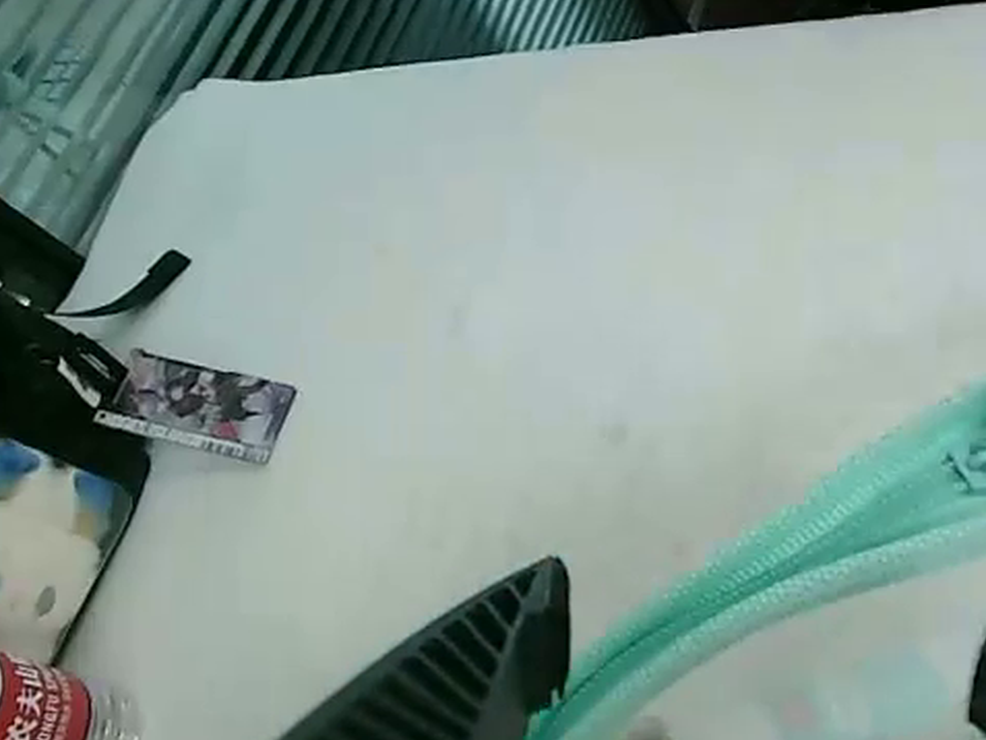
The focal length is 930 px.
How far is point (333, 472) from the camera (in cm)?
51.3
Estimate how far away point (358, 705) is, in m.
0.10
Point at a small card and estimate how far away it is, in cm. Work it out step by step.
Position in the image: (201, 399)
Endpoints: (185, 445), (205, 366)
Apparent size = √((205 - 185)² + (445 - 366)²) = 81 px
Physical size ≈ 4.9 cm
Distance = focal length × physical size / apparent size = 930 × 4.9 / 81 = 56.3 cm
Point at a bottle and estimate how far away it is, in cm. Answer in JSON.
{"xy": [27, 730], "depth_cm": 42.3}
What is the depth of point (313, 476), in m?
0.52
